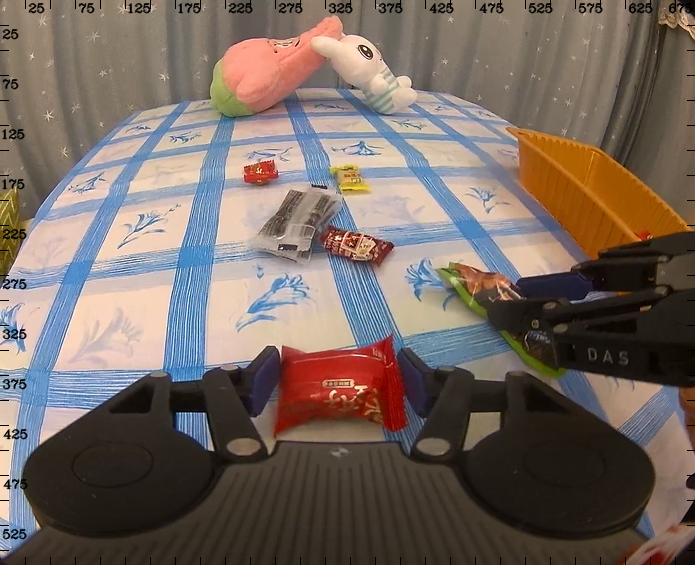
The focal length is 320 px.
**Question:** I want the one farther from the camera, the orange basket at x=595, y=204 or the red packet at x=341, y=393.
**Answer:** orange basket

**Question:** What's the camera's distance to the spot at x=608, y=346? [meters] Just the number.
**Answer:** 0.091

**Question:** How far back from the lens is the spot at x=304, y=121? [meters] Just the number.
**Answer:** 0.455

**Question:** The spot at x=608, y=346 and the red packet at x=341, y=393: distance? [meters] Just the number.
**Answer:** 0.112

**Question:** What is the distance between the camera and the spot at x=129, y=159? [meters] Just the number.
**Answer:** 0.358

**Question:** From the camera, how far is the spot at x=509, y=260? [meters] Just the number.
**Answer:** 0.249

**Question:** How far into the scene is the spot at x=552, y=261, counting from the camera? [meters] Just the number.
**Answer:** 0.252

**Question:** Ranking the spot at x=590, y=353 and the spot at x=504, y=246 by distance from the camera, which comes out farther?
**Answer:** spot at x=504, y=246

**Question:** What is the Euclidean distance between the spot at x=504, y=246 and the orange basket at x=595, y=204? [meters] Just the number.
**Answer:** 0.102

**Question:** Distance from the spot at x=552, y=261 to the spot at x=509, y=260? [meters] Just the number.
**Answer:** 0.052

